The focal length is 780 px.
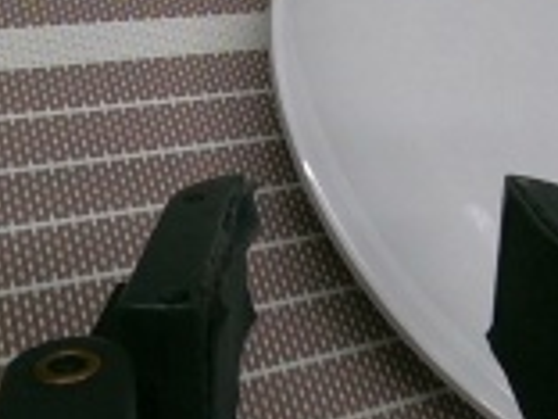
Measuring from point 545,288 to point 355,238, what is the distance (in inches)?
2.53

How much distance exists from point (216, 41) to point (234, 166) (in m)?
0.034

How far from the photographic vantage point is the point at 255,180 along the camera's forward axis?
17.0 centimetres

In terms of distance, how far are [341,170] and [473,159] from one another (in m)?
0.045

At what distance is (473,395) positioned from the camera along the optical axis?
0.454 ft

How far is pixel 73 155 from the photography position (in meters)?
0.162

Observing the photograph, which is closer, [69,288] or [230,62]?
[69,288]

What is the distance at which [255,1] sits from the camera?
194mm

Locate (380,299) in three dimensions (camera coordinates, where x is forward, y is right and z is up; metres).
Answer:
(0.142, 0.019, -0.016)

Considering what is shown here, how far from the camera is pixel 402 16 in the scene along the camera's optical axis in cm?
20.2

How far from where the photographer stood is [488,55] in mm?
203

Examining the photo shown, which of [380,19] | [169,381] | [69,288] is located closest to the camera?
[169,381]

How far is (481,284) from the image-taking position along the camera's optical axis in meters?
0.167

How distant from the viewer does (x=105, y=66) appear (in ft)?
0.571

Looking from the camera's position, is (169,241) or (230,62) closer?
(169,241)

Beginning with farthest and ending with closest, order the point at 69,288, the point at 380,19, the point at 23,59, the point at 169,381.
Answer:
1. the point at 380,19
2. the point at 23,59
3. the point at 69,288
4. the point at 169,381

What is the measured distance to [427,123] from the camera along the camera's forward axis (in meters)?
0.186

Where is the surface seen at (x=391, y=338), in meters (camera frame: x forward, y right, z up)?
(0.161, 0.023, -0.027)

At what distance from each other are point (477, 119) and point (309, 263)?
61 mm

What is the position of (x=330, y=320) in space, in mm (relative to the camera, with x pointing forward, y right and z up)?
(159, 11, -23)

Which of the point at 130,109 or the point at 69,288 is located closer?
the point at 69,288

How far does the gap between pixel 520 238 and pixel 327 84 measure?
0.299 ft
